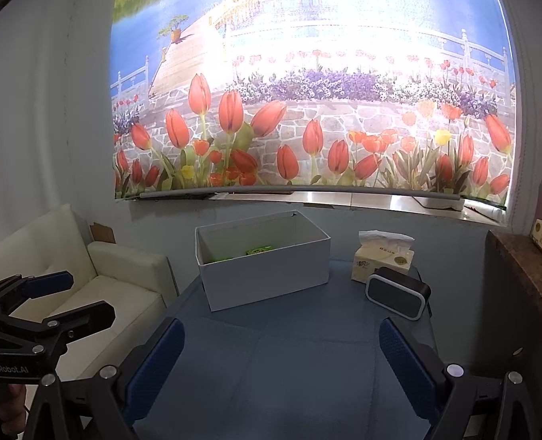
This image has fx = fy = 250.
Depth to point <313, 236>, please. No need to be exact. Say it as you would aloud. Answer: sixty centimetres
Is point <91, 243> in excess of 70 centimetres from the lens? (Y/N) Answer: Y
Quick one: point <419, 356> or point <340, 279>, which is farther out from the camera? Answer: point <340, 279>
